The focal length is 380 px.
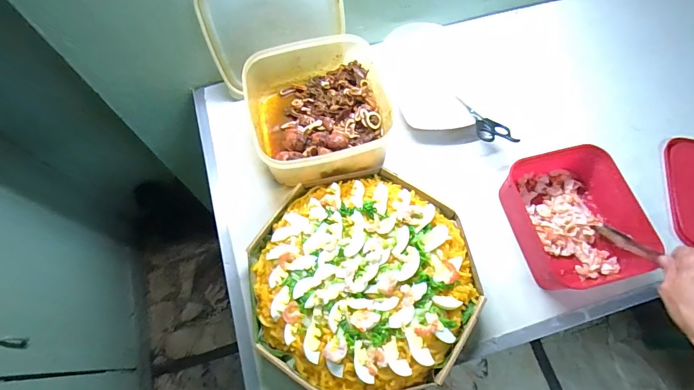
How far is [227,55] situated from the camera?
60.3 cm

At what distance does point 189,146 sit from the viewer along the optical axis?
797mm

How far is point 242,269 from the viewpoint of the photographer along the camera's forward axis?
557 millimetres

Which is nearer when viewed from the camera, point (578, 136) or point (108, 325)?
point (578, 136)

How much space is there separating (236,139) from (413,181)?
313 millimetres

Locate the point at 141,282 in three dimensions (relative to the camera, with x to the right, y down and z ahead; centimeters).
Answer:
(-68.4, 29.1, 125.7)

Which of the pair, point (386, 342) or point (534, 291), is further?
point (534, 291)

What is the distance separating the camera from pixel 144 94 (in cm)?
66.4

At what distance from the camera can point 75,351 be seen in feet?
3.03

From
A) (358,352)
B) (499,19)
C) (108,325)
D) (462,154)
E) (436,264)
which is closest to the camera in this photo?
(358,352)

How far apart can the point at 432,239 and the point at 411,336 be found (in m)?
0.13

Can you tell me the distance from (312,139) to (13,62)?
2.370ft

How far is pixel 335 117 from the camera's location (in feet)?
2.05

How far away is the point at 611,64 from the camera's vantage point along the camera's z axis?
0.74 metres

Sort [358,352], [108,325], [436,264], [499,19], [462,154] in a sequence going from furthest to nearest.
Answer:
[108,325] > [499,19] > [462,154] > [436,264] > [358,352]

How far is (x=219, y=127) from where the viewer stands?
64.5 centimetres

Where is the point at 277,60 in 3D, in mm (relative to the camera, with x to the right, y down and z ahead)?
(-114, -218, 615)

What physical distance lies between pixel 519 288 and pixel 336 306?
27.8 cm

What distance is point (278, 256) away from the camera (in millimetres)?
519

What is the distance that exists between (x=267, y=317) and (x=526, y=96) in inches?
23.50

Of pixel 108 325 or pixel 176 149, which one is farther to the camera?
pixel 108 325

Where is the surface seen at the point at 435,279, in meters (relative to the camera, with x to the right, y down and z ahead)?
(0.120, 0.115, 0.513)

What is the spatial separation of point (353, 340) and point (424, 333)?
90 millimetres
